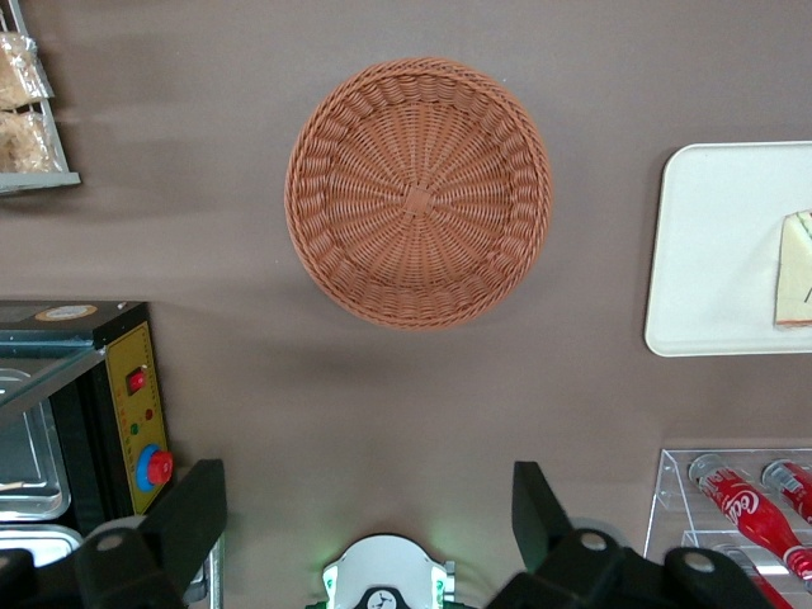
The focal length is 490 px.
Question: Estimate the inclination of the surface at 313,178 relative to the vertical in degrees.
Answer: 33

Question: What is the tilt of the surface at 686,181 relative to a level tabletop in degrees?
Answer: 1

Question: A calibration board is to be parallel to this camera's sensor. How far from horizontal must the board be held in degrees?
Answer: 16

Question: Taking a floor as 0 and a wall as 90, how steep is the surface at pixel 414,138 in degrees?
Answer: 3

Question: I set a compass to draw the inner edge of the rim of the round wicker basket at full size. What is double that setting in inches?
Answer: 11

